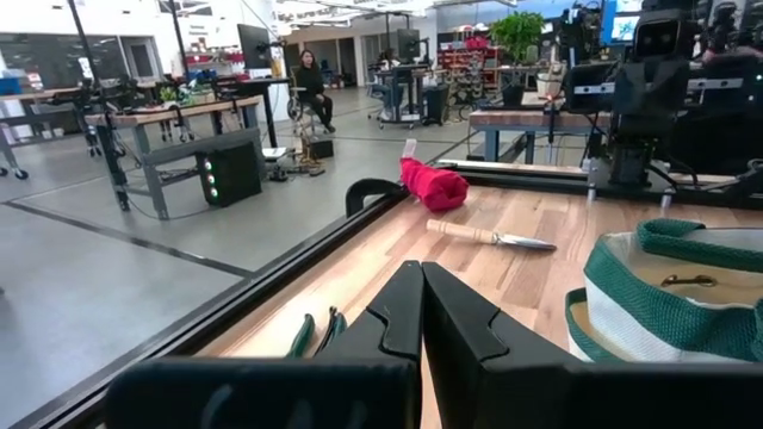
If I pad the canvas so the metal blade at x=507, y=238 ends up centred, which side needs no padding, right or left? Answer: left
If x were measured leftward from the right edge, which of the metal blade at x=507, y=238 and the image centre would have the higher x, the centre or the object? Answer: the centre
